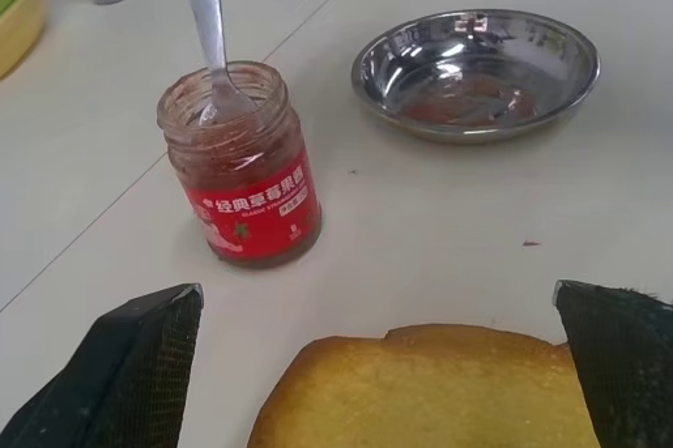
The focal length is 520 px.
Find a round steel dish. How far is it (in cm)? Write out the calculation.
Position in the image: (478, 72)
Endpoints: (352, 76), (597, 76)
Span in pixels = 597 − 352 = 245 px
Actual span ≈ 14.1 cm
Depth = focal length × actual span ÷ span in pixels = 520 × 14.1 ÷ 245 = 29.9 cm
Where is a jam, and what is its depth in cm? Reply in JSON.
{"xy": [241, 165], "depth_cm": 20.8}
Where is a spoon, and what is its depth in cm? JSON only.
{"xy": [208, 29], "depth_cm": 20.0}
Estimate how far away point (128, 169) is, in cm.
33.3
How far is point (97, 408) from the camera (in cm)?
6.1
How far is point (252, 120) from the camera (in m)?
0.203
